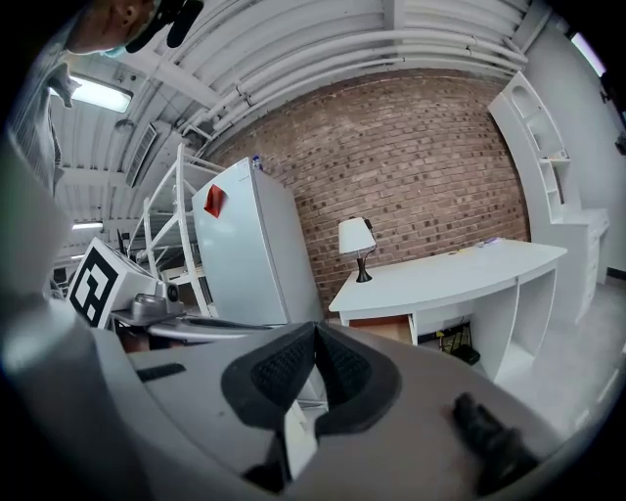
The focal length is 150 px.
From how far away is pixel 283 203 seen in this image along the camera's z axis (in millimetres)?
942

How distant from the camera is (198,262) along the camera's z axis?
1324 mm

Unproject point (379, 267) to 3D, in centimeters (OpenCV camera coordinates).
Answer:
(46.0, 15.8, 104.6)

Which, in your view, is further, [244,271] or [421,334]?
[421,334]

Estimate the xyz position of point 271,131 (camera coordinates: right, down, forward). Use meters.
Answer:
(-0.469, -1.169, 1.233)

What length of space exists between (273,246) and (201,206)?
54.2cm

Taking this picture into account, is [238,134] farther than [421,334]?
Yes

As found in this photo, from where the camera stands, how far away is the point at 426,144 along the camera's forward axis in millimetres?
869

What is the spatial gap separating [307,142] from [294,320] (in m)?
1.390

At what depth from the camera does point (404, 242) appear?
101.7 cm

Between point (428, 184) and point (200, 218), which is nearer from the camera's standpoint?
point (200, 218)

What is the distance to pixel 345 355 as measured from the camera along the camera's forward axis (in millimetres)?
71

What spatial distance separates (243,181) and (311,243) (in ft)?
2.383

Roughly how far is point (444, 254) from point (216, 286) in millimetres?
1505

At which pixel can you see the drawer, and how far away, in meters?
[382, 328], 0.651 meters

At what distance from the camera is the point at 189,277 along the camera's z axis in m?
0.773

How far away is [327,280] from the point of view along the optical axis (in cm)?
121.6

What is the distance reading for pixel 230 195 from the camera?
2.181 feet
